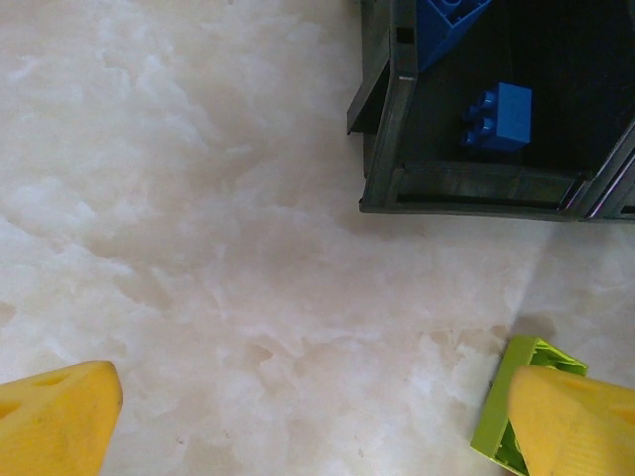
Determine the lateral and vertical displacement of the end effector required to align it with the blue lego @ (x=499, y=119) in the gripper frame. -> 9.6 centimeters to the right and 4.0 centimeters up
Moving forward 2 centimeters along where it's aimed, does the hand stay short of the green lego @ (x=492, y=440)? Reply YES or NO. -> YES
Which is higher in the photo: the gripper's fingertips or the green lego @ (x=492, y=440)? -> the gripper's fingertips
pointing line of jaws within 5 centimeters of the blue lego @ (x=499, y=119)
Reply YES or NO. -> NO
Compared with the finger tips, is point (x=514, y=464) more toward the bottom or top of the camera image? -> bottom
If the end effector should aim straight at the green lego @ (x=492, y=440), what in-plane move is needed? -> 8.6 centimeters to the right and 9.6 centimeters down
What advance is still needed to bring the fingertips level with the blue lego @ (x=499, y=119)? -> approx. 14.1 centimeters
